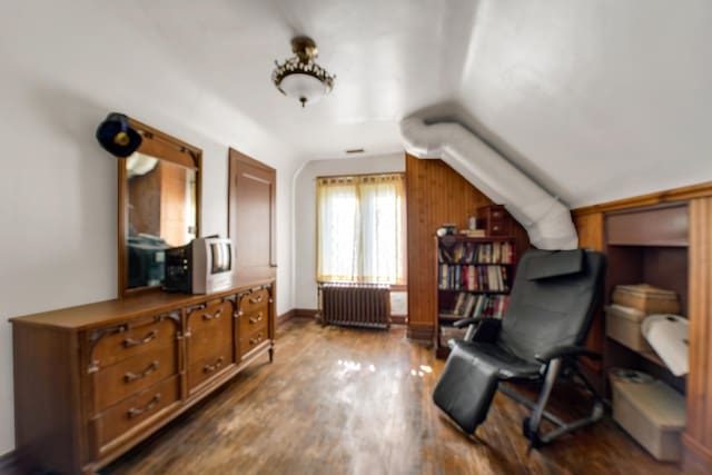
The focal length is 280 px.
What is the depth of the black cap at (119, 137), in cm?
181.8
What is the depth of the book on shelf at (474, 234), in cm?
317.0
